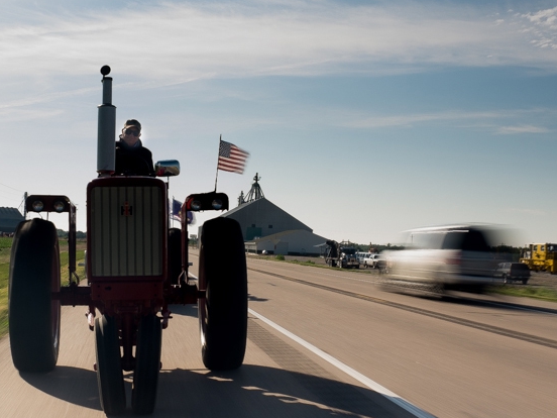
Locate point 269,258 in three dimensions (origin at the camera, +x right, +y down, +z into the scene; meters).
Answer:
(-0.95, 5.42, 74.50)

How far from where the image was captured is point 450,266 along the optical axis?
784 inches

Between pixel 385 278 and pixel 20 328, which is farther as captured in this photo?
pixel 385 278

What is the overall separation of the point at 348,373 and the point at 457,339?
3917 mm

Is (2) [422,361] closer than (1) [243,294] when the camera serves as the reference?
No

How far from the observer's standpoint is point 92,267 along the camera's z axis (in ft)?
19.0

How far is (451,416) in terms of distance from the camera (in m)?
5.75

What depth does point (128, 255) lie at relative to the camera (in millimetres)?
5848

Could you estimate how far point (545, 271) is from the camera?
199 ft

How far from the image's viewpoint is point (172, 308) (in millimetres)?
14112

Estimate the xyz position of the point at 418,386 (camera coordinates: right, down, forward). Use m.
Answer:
(1.40, 1.78, 7.00)

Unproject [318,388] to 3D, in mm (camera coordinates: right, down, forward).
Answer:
(385, 1740, 6705)

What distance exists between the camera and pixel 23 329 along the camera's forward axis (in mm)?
6479

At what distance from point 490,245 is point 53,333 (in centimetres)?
1549

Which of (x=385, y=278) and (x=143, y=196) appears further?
(x=385, y=278)

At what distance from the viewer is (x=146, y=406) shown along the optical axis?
5457 millimetres

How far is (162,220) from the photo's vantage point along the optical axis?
19.5 feet

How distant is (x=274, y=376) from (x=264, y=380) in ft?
0.82

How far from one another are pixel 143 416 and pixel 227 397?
36.6 inches

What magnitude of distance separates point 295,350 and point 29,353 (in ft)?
11.8

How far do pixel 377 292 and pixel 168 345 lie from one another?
14506mm

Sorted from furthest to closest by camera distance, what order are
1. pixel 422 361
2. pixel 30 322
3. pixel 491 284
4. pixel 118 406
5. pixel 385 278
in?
pixel 385 278
pixel 491 284
pixel 422 361
pixel 30 322
pixel 118 406

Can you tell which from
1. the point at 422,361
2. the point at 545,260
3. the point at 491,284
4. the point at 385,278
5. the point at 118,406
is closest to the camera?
the point at 118,406
